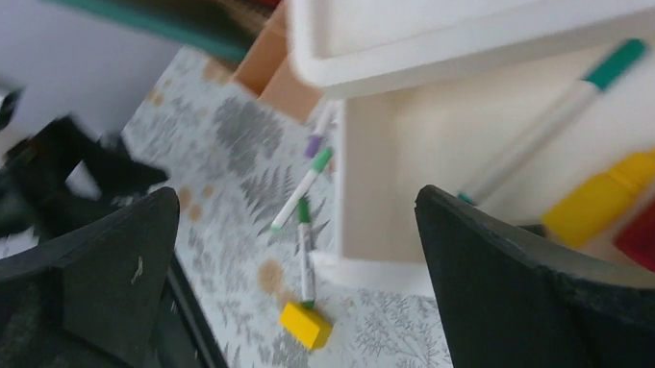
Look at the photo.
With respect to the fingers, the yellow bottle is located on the right.
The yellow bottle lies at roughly 193 mm from the camera.
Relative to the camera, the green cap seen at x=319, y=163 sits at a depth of 511 mm.
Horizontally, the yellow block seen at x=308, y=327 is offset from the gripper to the right.
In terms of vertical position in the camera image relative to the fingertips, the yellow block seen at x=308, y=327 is further down.
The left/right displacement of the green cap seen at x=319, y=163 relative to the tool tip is 26 mm to the right.
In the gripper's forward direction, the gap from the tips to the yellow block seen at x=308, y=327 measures 47 mm.
